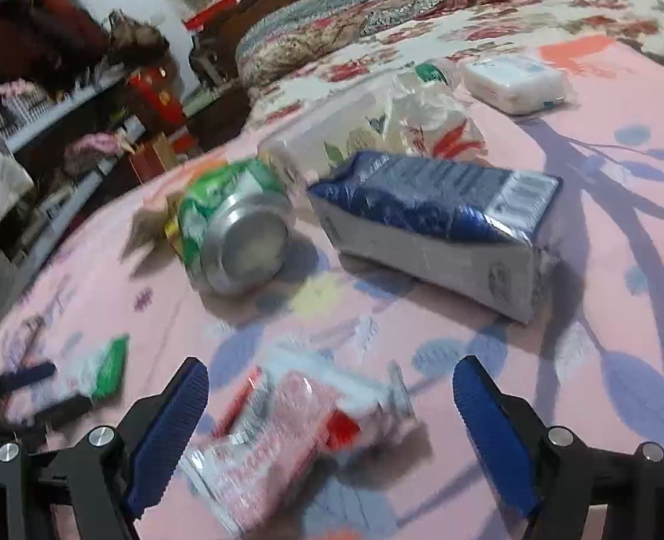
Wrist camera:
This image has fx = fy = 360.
- From where this photo was taken, how far away is the point at column 125, row 348?
- 249 millimeters
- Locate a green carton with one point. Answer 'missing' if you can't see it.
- missing
- Where in the image do you see the dented green can, and how far from the camera (in millimetres)? Answer 'missing' if you can't see it.
- column 230, row 235, 194 millimeters
- distance camera the red-and-white wrapper at pixel column 295, row 434
Answer 'missing' if you can't see it.
- 130 millimeters
- Give a pixel on a blue carton, and its distance along the optical axis in millimetres. Answer 'missing' if you can't see it.
- column 436, row 222, 136 millimeters
- At which pixel can you see a tissue pack, and how far away, in millimetres? Answer 'missing' if you can't see it.
- column 512, row 81, 246 millimeters
- how far is the point at column 373, row 490 from the point at column 557, row 375 in real life
- 84 millimeters
